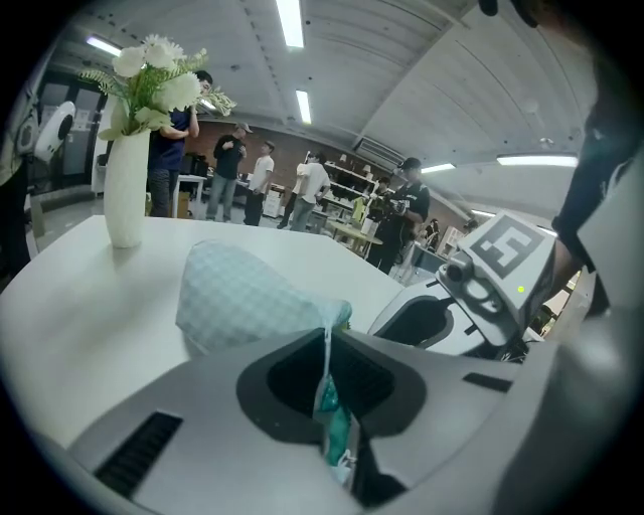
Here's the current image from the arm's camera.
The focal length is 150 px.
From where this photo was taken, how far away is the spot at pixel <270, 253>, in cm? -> 32.2 cm
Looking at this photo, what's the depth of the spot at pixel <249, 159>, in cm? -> 364.1 cm
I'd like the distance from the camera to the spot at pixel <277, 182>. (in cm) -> 392.9 cm
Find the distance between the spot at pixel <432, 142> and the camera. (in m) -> 2.287 m
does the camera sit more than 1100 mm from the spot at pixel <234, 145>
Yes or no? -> yes
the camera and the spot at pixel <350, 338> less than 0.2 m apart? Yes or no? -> yes
